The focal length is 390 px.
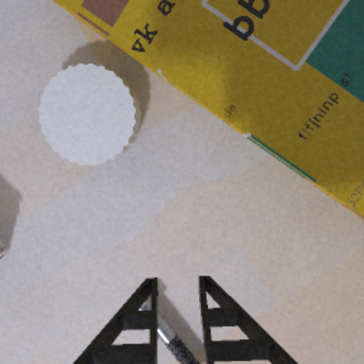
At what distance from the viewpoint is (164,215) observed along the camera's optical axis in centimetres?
18.9

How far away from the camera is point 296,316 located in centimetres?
18.9

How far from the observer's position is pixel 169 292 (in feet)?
0.633

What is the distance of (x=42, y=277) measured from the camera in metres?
0.198

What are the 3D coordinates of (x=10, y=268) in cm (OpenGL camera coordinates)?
(-8.9, -4.5, -19.9)

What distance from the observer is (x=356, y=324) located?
0.187 meters

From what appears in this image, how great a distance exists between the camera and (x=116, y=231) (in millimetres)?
192

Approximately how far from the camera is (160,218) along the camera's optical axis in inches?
7.45

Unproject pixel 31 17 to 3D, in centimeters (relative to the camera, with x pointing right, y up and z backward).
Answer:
(-7.1, 7.6, -18.4)

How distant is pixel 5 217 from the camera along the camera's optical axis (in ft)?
0.643

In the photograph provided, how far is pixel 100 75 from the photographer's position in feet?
0.563
